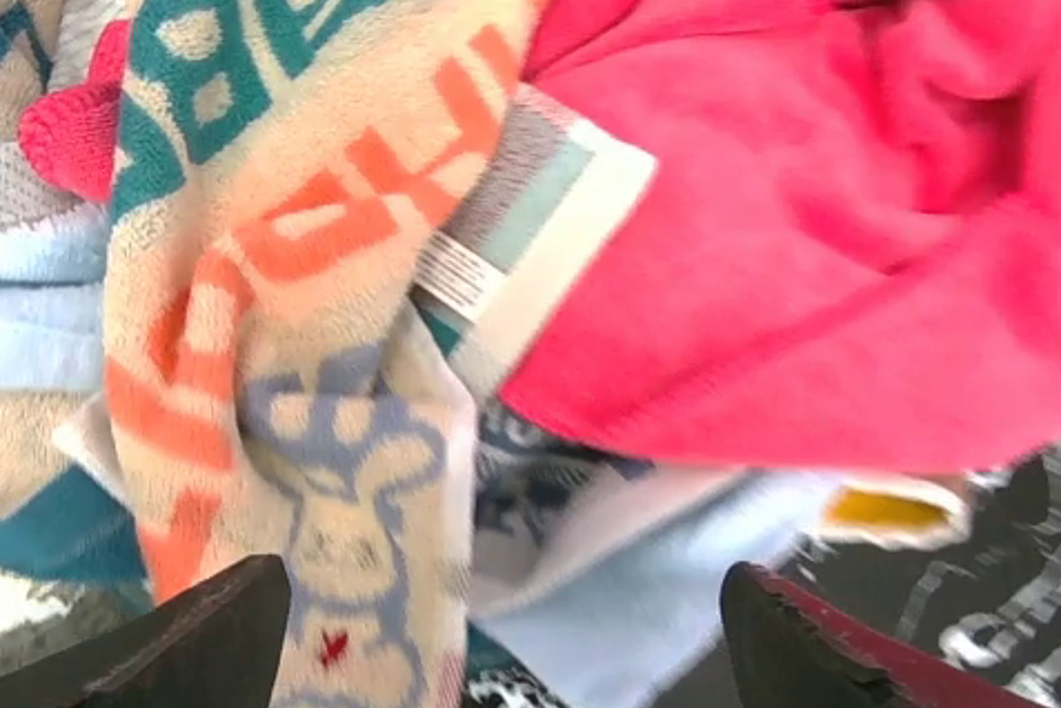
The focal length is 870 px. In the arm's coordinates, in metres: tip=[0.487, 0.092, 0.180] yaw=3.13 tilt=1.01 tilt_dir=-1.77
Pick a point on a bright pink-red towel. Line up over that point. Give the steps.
Bright pink-red towel: at (824, 185)
Spot straight below the gripper: (423, 589)
Gap right in the picture ~ 0.118 m
Gap up in the picture ~ 0.122 m
Picture right, in the arm's axes = (cos(yaw), sin(yaw)) = (cos(3.13), sin(3.13)) = (-1.000, 0.012)
Picture up, in the arm's axes = (-sin(yaw), cos(yaw)) = (-0.012, -1.000)
Move = gap right * picture right + gap up * picture up = 0.118 * (-1.000, 0.012) + 0.122 * (-0.012, -1.000) = (-0.119, -0.121) m
New position = tip + move = (0.487, 0.092) + (-0.119, -0.121) = (0.368, -0.029) m
Length of the move = sqrt((-0.119)**2 + (-0.121)**2) = 0.170 m
Already lined up (within 0.02 m)? 0.170 >= 0.02, so no
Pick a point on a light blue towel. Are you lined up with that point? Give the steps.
Light blue towel: at (657, 593)
Spot straight below the gripper: (423, 589)
Gap right in the picture ~ 0.064 m
Gap up in the picture ~ 0.000 m
Picture right, in the arm's axes = (cos(yaw), sin(yaw)) = (cos(3.13), sin(3.13)) = (-1.000, 0.012)
Picture up, in the arm's axes = (-sin(yaw), cos(yaw)) = (-0.012, -1.000)
Move = gap right * picture right + gap up * picture up = 0.064 * (-1.000, 0.012) + 0.000 * (-0.012, -1.000) = (-0.064, 0.001) m
New position = tip + move = (0.487, 0.092) + (-0.064, 0.001) = (0.423, 0.093) m
Length of the move = sqrt((-0.064)**2 + 0.001**2) = 0.064 m
Lined up (within 0.02 m)? 0.064 >= 0.02, so no
